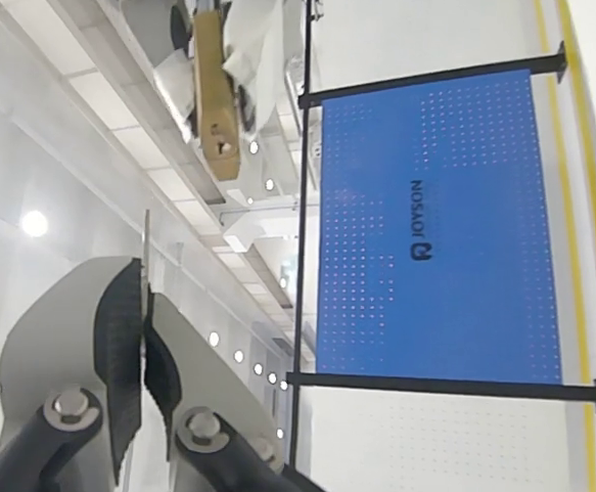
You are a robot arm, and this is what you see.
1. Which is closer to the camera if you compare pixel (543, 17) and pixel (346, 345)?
Pixel (346, 345).
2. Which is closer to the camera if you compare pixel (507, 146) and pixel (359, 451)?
Pixel (359, 451).
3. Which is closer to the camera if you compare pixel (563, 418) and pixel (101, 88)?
Pixel (563, 418).
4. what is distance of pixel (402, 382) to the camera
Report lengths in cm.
215 centimetres.
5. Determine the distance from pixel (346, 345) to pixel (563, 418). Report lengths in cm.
81 centimetres.
